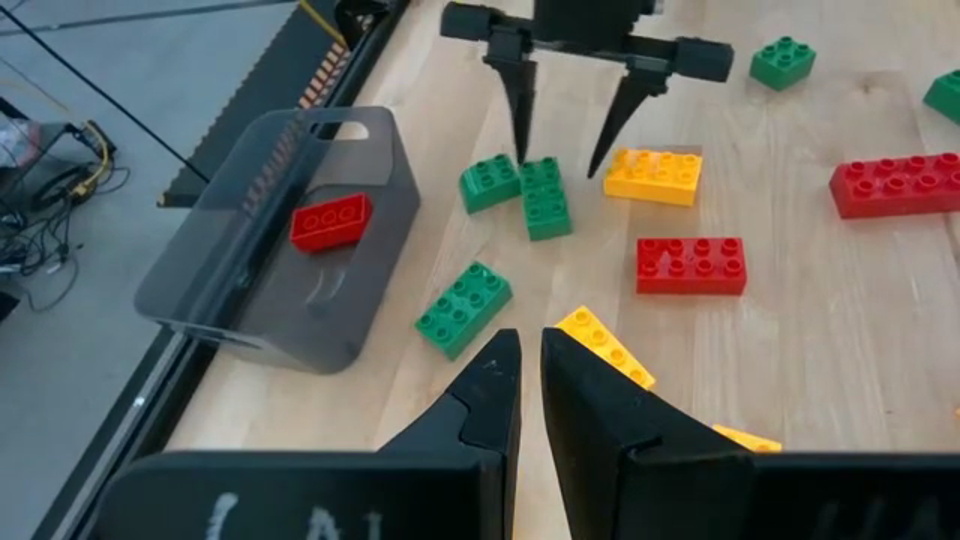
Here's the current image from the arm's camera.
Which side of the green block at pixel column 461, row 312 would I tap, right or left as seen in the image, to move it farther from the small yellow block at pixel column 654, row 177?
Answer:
right
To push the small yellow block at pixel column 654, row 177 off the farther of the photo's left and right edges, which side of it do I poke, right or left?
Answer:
right
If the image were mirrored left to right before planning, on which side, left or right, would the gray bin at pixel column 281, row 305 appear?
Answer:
right
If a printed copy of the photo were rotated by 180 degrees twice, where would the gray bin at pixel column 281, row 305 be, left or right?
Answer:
left
